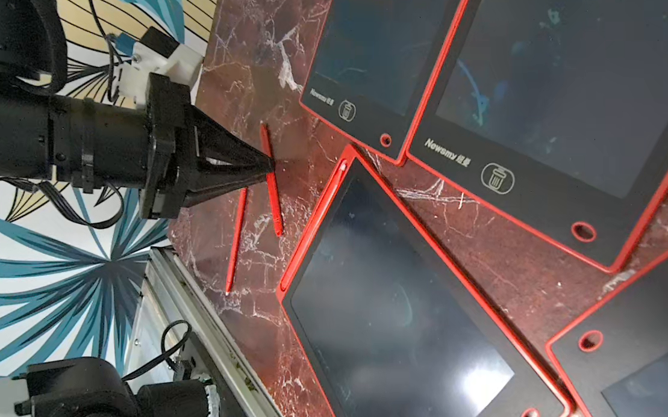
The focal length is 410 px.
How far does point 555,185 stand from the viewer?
0.591 feet

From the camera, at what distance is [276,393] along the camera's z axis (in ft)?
1.163

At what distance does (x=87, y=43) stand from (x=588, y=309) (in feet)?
2.027

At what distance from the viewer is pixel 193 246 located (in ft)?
1.792

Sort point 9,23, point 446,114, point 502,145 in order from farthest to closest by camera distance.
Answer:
point 9,23, point 446,114, point 502,145

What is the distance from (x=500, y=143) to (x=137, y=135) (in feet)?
0.848

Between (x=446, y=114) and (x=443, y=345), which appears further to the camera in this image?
(x=446, y=114)

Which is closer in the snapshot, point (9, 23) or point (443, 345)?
point (443, 345)

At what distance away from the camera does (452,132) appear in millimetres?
235

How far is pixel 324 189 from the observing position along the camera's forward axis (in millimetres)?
328

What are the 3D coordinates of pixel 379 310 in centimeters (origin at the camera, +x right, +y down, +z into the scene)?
(3.1, 6.3, 26.2)

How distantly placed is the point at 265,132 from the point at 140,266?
373mm

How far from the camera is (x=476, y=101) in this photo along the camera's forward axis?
225mm

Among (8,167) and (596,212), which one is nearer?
(596,212)

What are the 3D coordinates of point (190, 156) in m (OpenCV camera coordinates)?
(-0.106, -0.034, 0.342)

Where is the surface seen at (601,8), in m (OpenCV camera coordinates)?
(0.121, -0.084, 0.177)

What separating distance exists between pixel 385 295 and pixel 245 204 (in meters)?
0.228

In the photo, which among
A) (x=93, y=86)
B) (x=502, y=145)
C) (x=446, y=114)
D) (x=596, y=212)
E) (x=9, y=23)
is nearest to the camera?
(x=596, y=212)

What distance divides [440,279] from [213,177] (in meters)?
0.210

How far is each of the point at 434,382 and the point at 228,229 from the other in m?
0.312

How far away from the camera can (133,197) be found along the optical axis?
64.3 centimetres

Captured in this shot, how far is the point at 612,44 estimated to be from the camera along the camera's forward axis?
0.559 feet

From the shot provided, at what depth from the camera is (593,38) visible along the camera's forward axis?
178 mm
